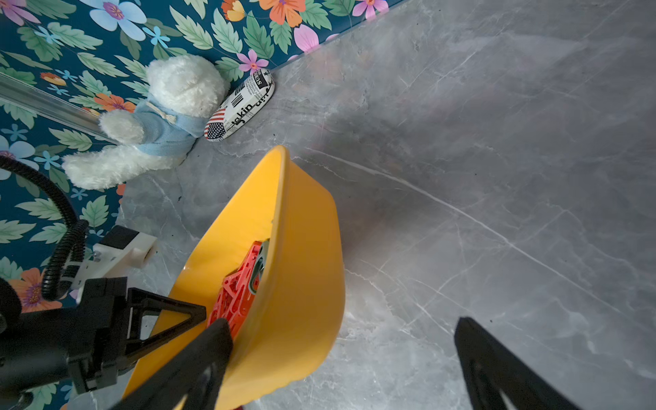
Prompt: Estimate the distance from the camera to the spot at (513, 96). Report lengths in inches. Roughly is fine.
Response: 9

Prompt: Estimate the distance from the camera to the spot at (192, 108). Report lengths in inches. Roughly is fine.
Response: 16

Prompt: Estimate the distance from the camera to the spot at (532, 366). Report lengths in inches. Roughly is fine.
Response: 7

Prompt: Estimate the distance from the camera to the spot at (607, 185). Report lengths in inches. Roughly is fine.
Response: 7

Prompt: Estimate the distance from the camera to the spot at (591, 218). Report lengths in inches. Roughly is fine.
Response: 7

Prompt: Estimate the distance from the camera to the spot at (247, 252). Report lengths in inches. Roughly is fine.
Response: 10

